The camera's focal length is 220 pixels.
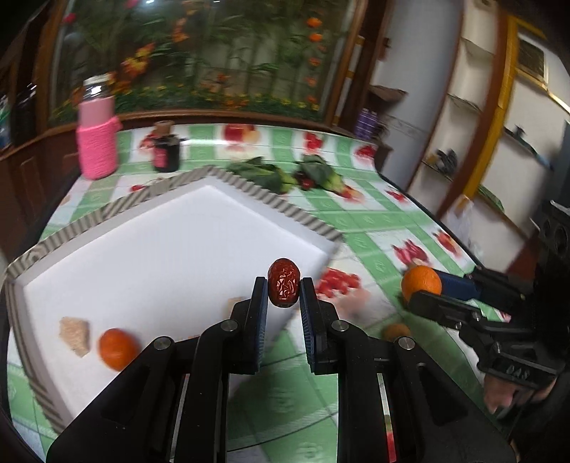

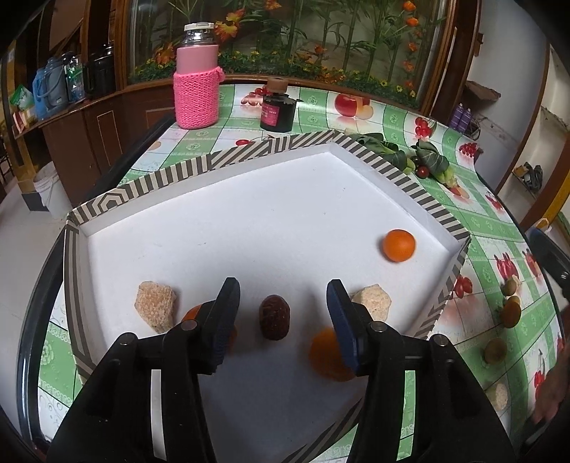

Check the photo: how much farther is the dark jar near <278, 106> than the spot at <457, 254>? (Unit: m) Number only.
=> 0.136
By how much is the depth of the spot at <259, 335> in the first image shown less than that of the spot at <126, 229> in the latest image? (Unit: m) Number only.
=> 0.085
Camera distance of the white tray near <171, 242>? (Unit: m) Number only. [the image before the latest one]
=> 0.223
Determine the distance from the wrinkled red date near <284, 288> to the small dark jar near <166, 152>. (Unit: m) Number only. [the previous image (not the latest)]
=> 0.338
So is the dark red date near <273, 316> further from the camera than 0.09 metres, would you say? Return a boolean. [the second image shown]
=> true
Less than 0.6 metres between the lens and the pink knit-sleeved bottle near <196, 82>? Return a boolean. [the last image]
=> true
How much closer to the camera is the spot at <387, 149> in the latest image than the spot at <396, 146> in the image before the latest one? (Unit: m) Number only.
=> 1.244
